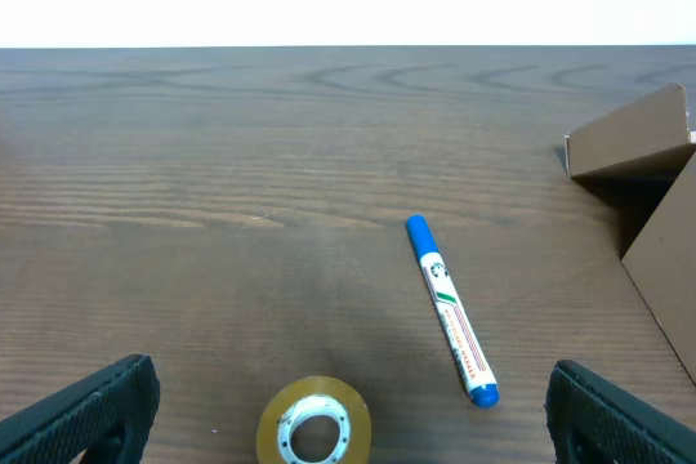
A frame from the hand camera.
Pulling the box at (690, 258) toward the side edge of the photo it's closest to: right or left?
right
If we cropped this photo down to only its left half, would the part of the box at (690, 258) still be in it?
no
